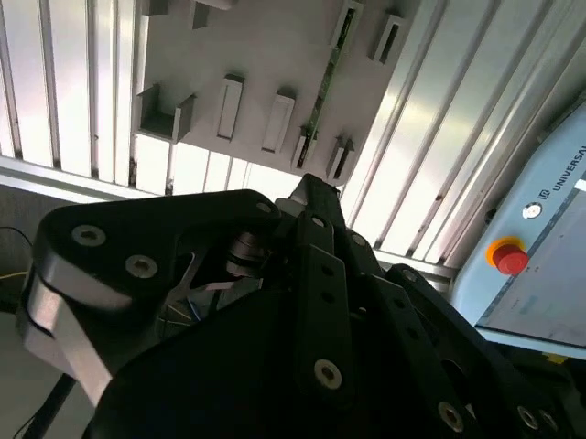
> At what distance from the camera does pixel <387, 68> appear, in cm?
30.9 cm.
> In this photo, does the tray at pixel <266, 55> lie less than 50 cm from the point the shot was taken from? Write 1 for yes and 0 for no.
1
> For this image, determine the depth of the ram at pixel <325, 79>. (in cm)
31.4 cm.
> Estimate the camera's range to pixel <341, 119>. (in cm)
33.3 cm.
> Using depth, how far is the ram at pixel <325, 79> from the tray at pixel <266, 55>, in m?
0.054 m.
